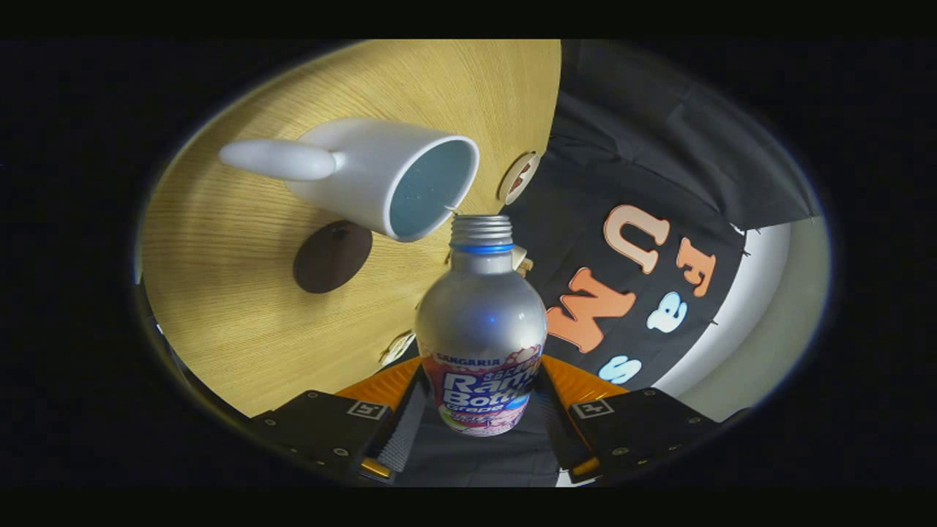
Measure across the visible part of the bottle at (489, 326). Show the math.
Physical size ≈ 6.1 cm
Edges: (415, 326), (546, 326)
Apparent size = 546 − 415 = 131 px
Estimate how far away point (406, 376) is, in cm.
11.0
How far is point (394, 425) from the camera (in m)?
0.07
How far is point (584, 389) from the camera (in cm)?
8.9
